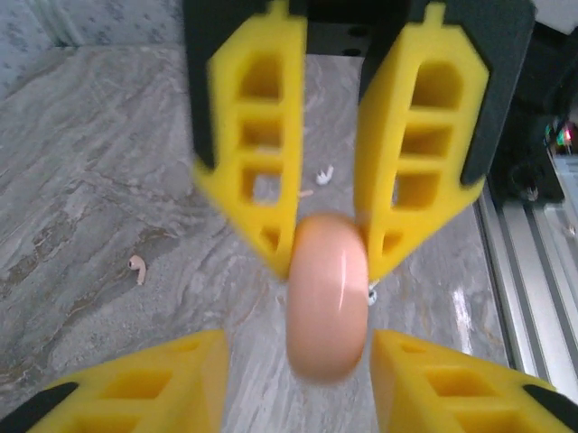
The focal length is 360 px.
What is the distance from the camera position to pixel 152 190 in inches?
17.02

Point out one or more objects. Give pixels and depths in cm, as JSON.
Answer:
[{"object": "pale curved earbud", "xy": [137, 268], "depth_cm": 37.0}]

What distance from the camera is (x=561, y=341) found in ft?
0.978

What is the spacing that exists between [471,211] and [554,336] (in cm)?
13.6

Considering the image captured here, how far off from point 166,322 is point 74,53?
55.5 centimetres

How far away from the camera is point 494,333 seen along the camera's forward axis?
307mm

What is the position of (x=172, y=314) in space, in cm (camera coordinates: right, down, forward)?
(-11.2, 9.5, 34.3)

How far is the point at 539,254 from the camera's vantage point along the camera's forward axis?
0.341 metres

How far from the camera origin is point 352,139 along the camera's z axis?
1.474 feet

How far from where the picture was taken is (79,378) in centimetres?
6.4

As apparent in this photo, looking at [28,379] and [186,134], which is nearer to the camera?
[28,379]

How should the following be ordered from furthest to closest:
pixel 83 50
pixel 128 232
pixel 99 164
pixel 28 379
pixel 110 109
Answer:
pixel 83 50 > pixel 110 109 > pixel 99 164 > pixel 128 232 > pixel 28 379

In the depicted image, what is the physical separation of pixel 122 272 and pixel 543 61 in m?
0.441

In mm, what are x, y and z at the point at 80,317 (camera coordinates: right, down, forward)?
(-206, 100, 351)

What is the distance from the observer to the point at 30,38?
637 mm

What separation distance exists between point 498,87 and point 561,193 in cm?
38.6

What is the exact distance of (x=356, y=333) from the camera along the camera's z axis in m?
0.071

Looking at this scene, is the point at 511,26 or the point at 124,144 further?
the point at 124,144
